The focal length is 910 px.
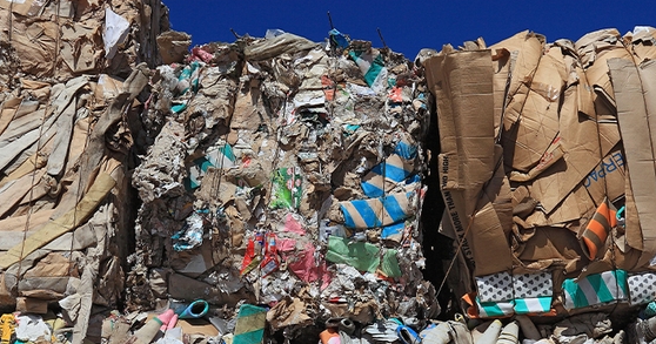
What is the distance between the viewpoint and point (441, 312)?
3004 mm

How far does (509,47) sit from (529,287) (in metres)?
0.79

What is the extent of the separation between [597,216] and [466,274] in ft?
1.42

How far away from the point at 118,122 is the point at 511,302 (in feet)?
4.58

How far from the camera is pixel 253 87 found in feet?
9.82

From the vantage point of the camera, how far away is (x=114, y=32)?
3.19 meters

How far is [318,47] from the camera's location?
299 centimetres

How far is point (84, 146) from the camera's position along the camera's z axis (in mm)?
2975

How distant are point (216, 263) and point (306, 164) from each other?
0.41 metres

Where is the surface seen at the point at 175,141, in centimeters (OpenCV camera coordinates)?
(-48, -10, 288)

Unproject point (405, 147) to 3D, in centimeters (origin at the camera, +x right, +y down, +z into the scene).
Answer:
(24, -8, 286)

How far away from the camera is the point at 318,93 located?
9.56 ft

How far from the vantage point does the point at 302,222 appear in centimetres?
277

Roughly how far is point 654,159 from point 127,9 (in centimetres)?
184

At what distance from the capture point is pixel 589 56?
3.01 meters

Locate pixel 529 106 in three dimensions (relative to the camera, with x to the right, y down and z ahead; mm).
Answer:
(630, -205, 2862)

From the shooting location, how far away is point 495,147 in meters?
2.78

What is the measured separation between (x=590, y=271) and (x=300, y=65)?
1.12 meters
